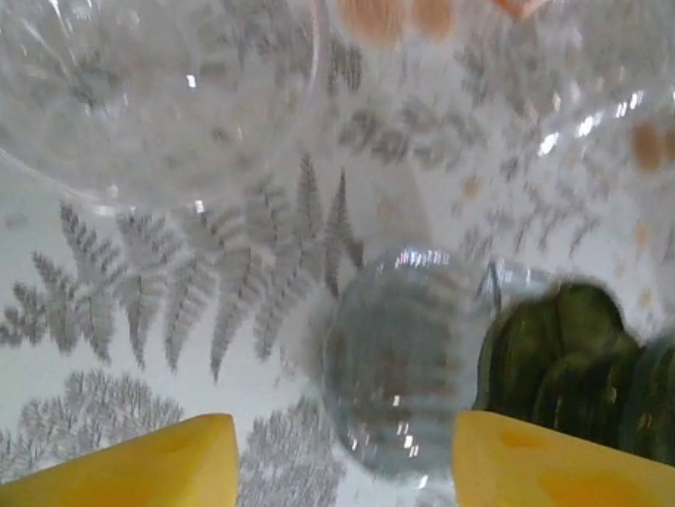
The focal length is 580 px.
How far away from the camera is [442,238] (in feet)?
1.014

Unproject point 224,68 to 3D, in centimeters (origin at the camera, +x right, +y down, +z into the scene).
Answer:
(-4.8, -7.9, 24.1)

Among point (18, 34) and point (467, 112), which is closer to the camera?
point (18, 34)

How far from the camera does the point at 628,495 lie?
69 millimetres

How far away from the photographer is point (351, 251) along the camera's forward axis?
0.276 meters

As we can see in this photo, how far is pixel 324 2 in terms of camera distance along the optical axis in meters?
0.270

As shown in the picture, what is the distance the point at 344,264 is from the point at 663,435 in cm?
15.5

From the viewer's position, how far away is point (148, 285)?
0.731ft

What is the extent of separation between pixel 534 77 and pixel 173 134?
237 millimetres

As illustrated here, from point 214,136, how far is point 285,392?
0.377 feet

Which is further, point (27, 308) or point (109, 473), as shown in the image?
point (27, 308)

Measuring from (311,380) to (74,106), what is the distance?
0.494ft

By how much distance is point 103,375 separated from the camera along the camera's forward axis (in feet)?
0.700

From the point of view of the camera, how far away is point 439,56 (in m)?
0.310

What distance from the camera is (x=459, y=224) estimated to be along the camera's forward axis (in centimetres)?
31.5

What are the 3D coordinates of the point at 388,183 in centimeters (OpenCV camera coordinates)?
(2.6, -3.5, 28.9)
